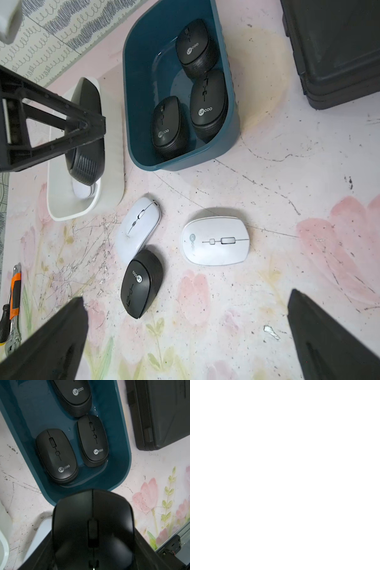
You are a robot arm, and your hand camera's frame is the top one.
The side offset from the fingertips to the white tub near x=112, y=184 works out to 12.8 centimetres left.
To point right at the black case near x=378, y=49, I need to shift 15.5 centimetres right and 10.3 centimetres up.
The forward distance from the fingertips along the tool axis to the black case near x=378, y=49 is 13.9 centimetres.
